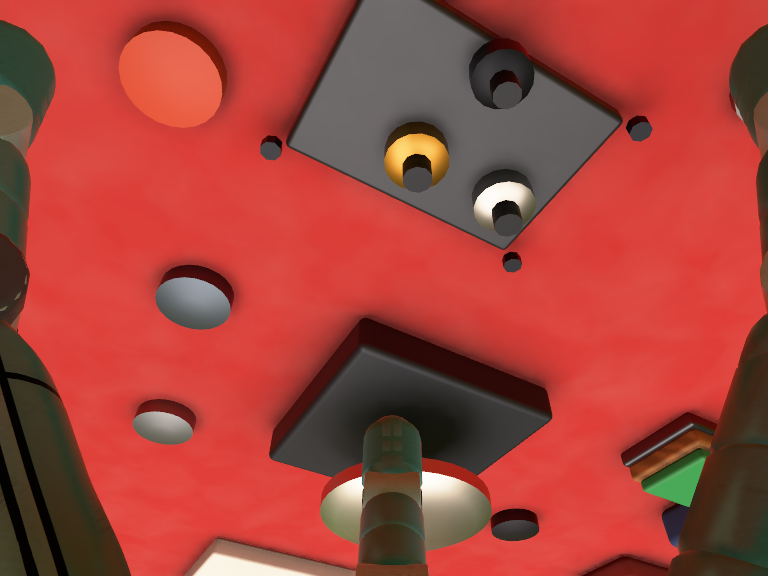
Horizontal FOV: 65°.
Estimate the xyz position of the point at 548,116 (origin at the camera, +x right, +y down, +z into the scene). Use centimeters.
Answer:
(7.4, -7.7, 26.9)

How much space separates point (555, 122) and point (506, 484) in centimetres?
35.0

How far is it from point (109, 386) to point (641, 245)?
1.203ft

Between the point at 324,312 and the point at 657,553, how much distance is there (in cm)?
47.1

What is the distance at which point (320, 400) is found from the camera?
0.393 meters

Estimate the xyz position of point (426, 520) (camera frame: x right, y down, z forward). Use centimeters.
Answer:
(2.7, 14.7, 37.9)

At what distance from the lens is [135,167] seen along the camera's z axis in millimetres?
305

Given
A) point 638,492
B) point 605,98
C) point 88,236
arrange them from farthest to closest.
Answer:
1. point 638,492
2. point 88,236
3. point 605,98

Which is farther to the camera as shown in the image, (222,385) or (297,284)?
(222,385)

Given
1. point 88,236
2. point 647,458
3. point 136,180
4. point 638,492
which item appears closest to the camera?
point 136,180

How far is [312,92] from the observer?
264 mm

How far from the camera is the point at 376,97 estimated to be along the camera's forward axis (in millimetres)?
264

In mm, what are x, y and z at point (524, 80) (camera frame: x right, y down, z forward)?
(57, -85, 244)

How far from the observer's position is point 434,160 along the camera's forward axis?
0.270 metres

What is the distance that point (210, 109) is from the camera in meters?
0.270

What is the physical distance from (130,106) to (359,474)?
0.233 m

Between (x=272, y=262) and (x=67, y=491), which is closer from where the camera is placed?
(x=67, y=491)

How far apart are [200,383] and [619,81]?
327 millimetres

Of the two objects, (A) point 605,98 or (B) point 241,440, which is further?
(B) point 241,440

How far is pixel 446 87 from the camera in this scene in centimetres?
26.1

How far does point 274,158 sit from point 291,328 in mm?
138

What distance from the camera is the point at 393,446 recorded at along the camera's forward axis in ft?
0.503

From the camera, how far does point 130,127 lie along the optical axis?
0.289 meters
